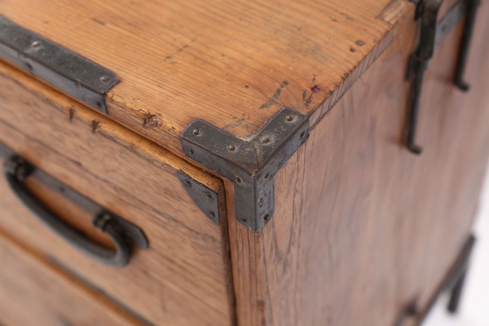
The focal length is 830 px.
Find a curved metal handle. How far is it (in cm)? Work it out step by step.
Pixel: (63, 227)
Endpoints: (3, 172), (128, 259)
Apparent size = sqrt((128 - 3)^2 + (259 - 172)^2) = 152 px
Real size ≈ 9.5 cm
Distance from the camera = focal length * real size / apparent size = 830 * 9.5 / 152 = 51.9 cm
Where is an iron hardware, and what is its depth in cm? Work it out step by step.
Pixel: (248, 159)
Endpoints: (187, 156), (303, 143)
Apparent size = sqrt((303 - 187)^2 + (156 - 143)^2) = 117 px
Real size ≈ 5.5 cm
Distance from the camera = focal length * real size / apparent size = 830 * 5.5 / 117 = 39.0 cm
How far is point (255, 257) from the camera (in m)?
0.423
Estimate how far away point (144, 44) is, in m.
0.436
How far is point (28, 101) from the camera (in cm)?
46.5
